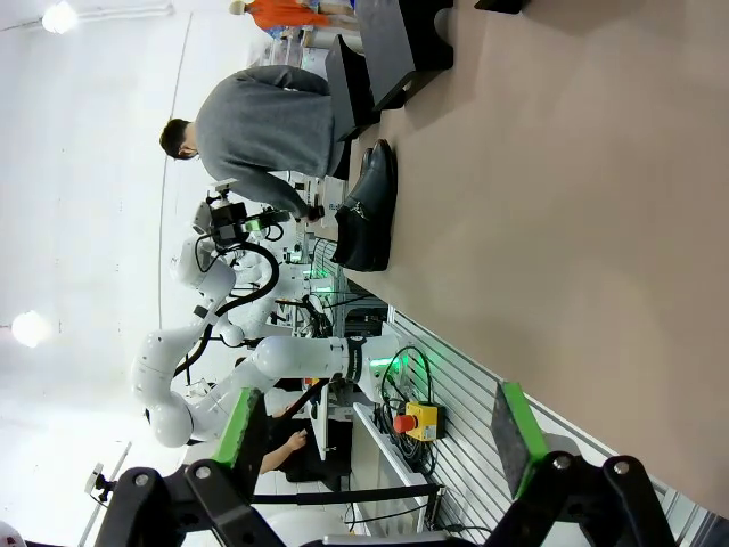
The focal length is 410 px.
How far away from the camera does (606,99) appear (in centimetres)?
27.2

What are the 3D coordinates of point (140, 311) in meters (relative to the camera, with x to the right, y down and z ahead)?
(-2.726, 0.356, 4.494)

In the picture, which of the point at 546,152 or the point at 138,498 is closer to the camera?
the point at 138,498

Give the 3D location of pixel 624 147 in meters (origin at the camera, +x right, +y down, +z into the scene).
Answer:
(0.197, -0.102, 0.259)

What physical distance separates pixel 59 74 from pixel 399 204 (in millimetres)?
5964

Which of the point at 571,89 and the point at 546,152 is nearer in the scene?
the point at 571,89

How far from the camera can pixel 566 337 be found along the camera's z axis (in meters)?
0.33

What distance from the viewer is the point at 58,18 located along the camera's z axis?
7.748ft

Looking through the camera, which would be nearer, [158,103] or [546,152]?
[546,152]

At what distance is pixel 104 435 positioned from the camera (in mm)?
3365

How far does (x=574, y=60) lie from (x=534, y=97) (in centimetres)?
6.7

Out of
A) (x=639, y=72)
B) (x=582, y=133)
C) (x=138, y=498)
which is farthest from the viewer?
(x=582, y=133)

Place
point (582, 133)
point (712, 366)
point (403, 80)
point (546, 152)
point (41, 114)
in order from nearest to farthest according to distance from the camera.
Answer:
point (712, 366), point (582, 133), point (546, 152), point (403, 80), point (41, 114)

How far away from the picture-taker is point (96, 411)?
3749mm

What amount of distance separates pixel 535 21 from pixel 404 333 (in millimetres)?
830

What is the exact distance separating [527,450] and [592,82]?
321 millimetres

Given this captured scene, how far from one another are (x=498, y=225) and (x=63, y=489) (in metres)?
3.85

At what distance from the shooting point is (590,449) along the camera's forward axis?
1.410ft

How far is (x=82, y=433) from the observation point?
3332 mm

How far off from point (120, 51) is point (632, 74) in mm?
6079

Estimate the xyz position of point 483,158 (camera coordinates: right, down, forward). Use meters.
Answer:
(0.143, -0.150, 0.473)

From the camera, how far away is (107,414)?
374.6 cm

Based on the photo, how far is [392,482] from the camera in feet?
3.21
